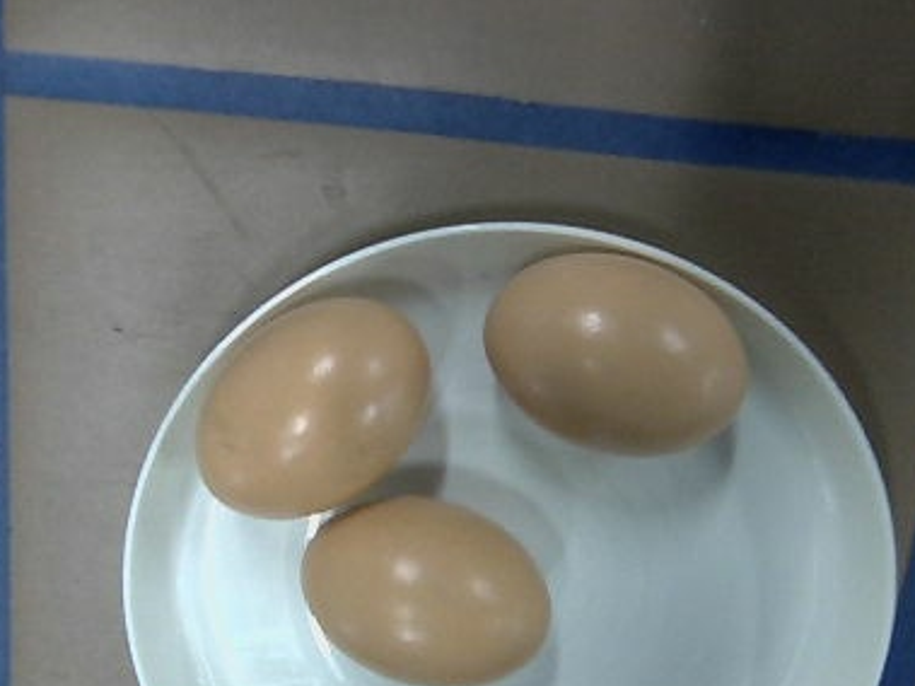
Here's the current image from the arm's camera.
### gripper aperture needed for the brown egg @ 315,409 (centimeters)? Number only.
5.6

